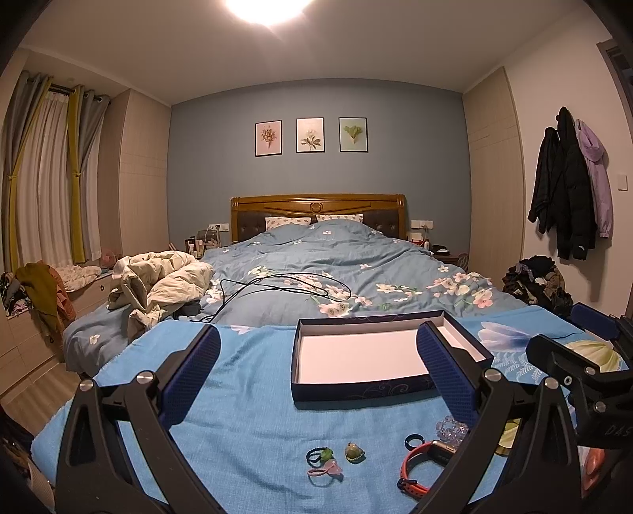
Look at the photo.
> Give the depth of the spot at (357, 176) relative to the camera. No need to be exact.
The depth is 240 cm.
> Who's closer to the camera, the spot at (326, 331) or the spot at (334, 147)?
I'd say the spot at (326, 331).
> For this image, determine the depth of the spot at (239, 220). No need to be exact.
About 246 cm from the camera.
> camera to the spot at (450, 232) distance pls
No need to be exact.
About 244 cm.
